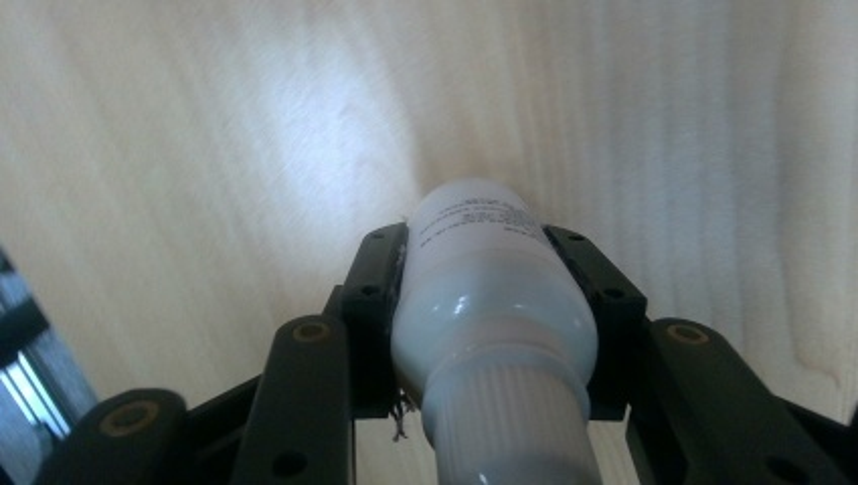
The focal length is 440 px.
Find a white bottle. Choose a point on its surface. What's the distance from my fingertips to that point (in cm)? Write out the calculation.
Where the fingertips would meet: pixel (463, 267), depth ≈ 11.2 cm
White bottle: pixel (496, 344), depth ≈ 6.3 cm
Forward = object depth - fingertip depth = 6.3 - 11.2 = -4.9 cm
Right of the fingertips ≈ 0.1 cm
Down from the fingertips ≈ 0.8 cm
Straight-line distance = √(forward² + right² + down²) = √((-4.9)² + 0.1² + 0.8²) = 5.0 cm
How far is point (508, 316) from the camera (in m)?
0.068
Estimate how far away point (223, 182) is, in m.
0.131
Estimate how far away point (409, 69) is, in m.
0.118
